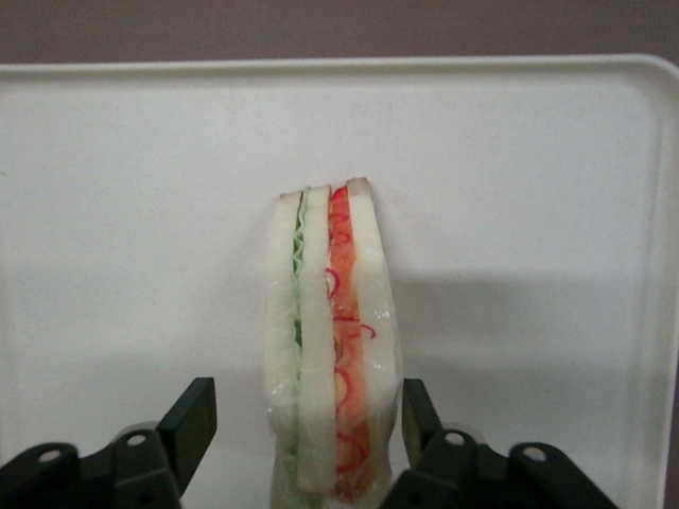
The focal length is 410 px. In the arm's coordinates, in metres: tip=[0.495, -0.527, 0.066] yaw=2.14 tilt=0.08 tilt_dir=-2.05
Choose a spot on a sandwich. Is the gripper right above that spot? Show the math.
Sandwich: pixel (331, 340)
Spot straight below the gripper: (311, 391)
Gap right in the image ≈ 0.008 m
Gap up in the image ≈ 0.022 m
Image right, in the arm's axes = (cos(yaw), sin(yaw)) = (cos(2.14), sin(2.14)) = (-0.539, 0.842)
Image up, in the arm's axes = (-sin(yaw), cos(yaw)) = (-0.842, -0.539)
Move = gap right × image right + gap up × image up = 0.008 × (-0.539, 0.842) + 0.022 × (-0.842, -0.539) = (-0.023, -0.005) m
Target = tip + move = (0.495, -0.527) + (-0.023, -0.005) = (0.472, -0.532) m
Distance to move = √((-0.023)² + (-0.005)²) = 0.024 m
Lined up (within 0.02 m)? 0.024 ≥ 0.02, so no
